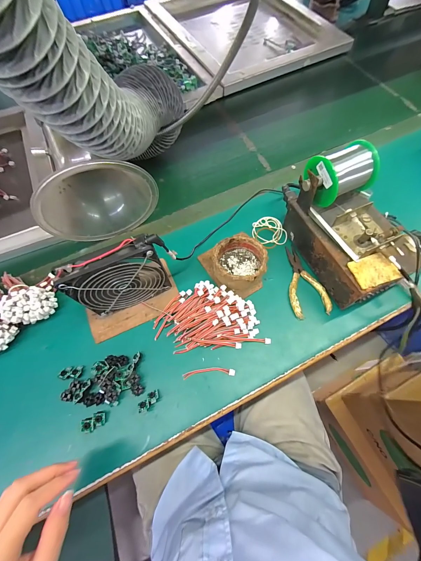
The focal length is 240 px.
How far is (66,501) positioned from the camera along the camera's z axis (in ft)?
0.70

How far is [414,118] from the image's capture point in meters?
0.54

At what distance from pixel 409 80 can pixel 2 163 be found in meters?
1.20

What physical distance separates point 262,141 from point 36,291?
547mm

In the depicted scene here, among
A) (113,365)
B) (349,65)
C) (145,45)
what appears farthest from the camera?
(145,45)

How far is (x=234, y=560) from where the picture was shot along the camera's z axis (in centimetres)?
21.2

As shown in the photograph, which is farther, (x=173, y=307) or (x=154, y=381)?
(x=173, y=307)

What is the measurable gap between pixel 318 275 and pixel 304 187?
5.41 inches

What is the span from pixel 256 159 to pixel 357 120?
276 mm

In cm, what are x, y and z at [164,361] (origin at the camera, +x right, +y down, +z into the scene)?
(-6.6, 12.0, 34.6)

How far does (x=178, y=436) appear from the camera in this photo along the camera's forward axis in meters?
0.31

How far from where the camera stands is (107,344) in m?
0.36

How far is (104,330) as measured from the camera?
37.2cm

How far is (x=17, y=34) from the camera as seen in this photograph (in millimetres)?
182

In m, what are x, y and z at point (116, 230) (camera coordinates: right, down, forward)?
(-0.170, -0.090, 0.444)

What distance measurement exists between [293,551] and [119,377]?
0.27 meters

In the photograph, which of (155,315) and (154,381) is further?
(155,315)

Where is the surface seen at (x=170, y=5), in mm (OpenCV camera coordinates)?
(-129, -904, 820)

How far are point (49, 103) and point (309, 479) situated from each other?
620mm

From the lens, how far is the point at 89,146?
30.1cm

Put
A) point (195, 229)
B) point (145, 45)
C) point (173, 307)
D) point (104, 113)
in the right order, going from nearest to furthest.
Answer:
point (104, 113) < point (173, 307) < point (195, 229) < point (145, 45)

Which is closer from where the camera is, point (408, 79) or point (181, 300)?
point (181, 300)

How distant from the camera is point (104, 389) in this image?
1.037 ft
